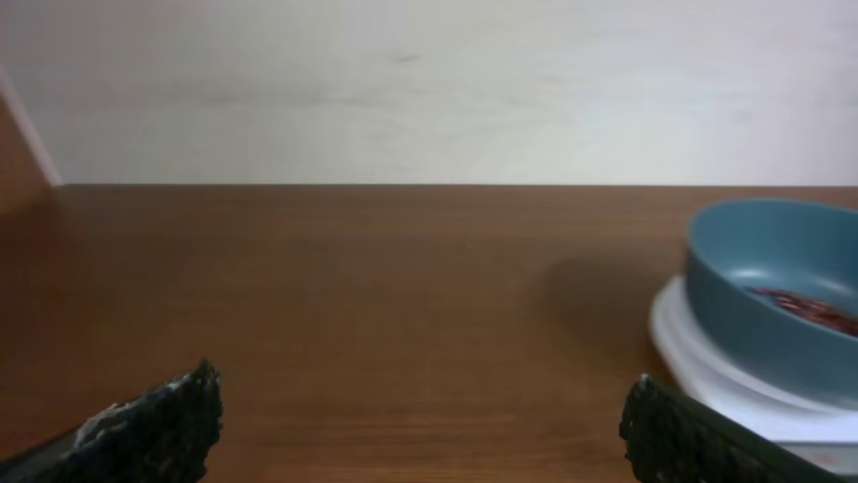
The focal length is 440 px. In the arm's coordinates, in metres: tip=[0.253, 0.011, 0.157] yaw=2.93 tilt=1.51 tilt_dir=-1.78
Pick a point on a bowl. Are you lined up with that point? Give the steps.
Bowl: pixel (770, 243)
Where the gripper would land if lowered straight down: below the image
Error right in the image ≈ 0.263 m
Error up in the image ≈ 0.228 m
Image right, in the arm's axes = (cos(yaw), sin(yaw)) = (cos(2.93), sin(2.93)) = (-0.978, 0.210)
Image up, in the arm's axes = (-sin(yaw), cos(yaw)) = (-0.210, -0.978)
Move = error right × image right + error up × image up = 0.263 × (-0.978, 0.210) + 0.228 × (-0.210, -0.978) = (-0.305, -0.168) m
New position = tip + move = (0.253, 0.011) + (-0.305, -0.168) = (-0.052, -0.157) m
Length of the move = √((-0.305)² + (-0.168)²) = 0.348 m
Lined up (within 0.02 m)? 0.348 ≥ 0.02, so no
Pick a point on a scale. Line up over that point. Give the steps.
Scale: pixel (811, 427)
Where the gripper would land if lowered straight down: below the image
Error right in the image ≈ 0.221 m
Error up in the image ≈ 0.102 m
Image right, in the arm's axes = (cos(yaw), sin(yaw)) = (cos(2.93), sin(2.93)) = (-0.978, 0.210)
Image up, in the arm's axes = (-sin(yaw), cos(yaw)) = (-0.210, -0.978)
Move = error right × image right + error up × image up = 0.221 × (-0.978, 0.210) + 0.102 × (-0.210, -0.978) = (-0.238, -0.053) m
New position = tip + move = (0.253, 0.011) + (-0.238, -0.053) = (0.015, -0.042) m
Length of the move = √((-0.238)² + (-0.053)²) = 0.244 m
Already lined up (within 0.02 m)? 0.244 ≥ 0.02, so no
